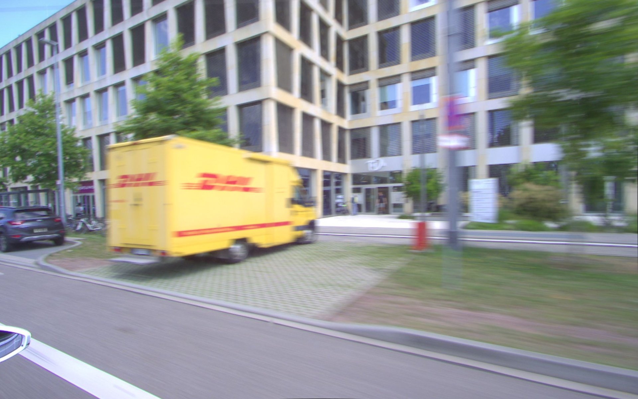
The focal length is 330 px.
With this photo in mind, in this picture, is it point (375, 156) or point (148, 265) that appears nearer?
point (148, 265)

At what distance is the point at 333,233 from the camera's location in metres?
13.9

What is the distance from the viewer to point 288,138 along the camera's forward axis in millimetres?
21377

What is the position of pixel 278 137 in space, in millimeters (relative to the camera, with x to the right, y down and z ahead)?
(-2521, -4075, 20309)

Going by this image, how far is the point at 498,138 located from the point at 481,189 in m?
10.7

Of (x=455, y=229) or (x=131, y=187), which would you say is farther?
(x=455, y=229)

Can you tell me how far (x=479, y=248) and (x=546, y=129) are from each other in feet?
11.2

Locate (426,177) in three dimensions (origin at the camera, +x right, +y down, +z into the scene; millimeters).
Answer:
(7704, -1949, 23374)

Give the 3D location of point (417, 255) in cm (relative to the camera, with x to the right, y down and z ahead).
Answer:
(248, 122, 827)

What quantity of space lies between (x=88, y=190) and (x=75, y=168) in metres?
11.8

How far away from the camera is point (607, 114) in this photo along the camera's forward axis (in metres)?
6.66

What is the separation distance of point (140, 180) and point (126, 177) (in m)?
0.46

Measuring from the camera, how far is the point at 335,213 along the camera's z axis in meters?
26.9

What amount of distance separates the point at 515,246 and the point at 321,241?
6059 millimetres

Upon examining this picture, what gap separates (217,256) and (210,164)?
109 inches

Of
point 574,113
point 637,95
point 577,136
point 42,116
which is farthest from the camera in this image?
point 42,116

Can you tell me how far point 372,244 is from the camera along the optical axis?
10592 millimetres

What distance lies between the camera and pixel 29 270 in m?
7.73

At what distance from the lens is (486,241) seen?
10629mm

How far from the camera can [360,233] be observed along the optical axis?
533 inches

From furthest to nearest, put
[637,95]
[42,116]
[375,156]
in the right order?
[375,156]
[42,116]
[637,95]

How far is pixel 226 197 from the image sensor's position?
7777mm

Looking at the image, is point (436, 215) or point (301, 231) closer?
point (301, 231)
